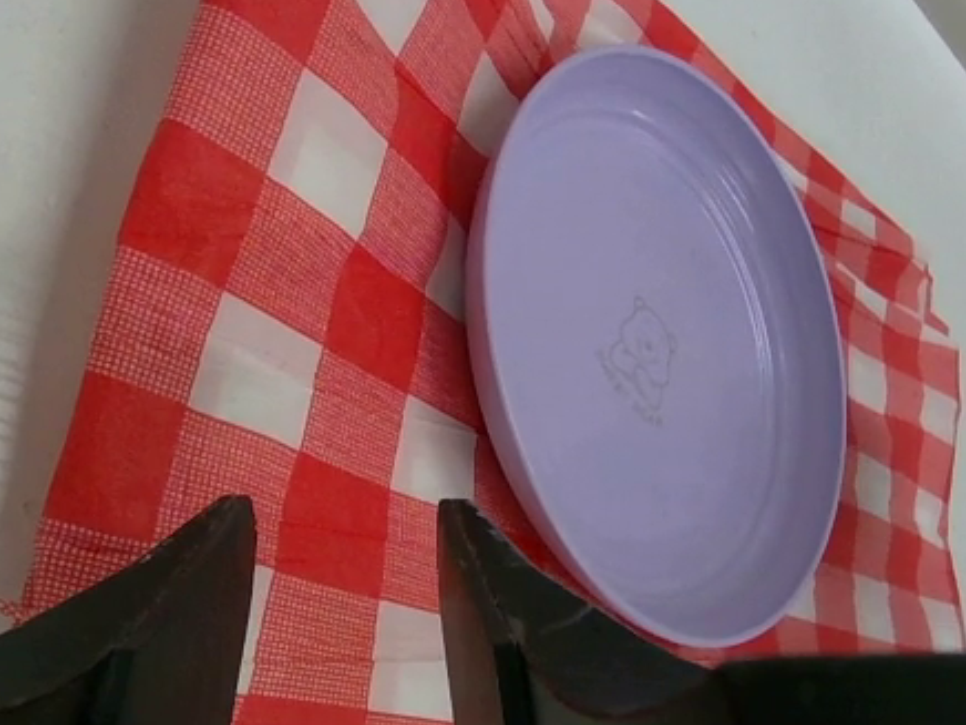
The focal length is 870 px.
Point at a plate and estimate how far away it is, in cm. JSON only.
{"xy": [659, 346], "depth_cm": 31.0}
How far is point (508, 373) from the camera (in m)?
0.259
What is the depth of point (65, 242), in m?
0.195
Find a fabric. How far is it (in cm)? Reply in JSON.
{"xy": [280, 346], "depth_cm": 19.7}
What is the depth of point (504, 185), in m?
0.262
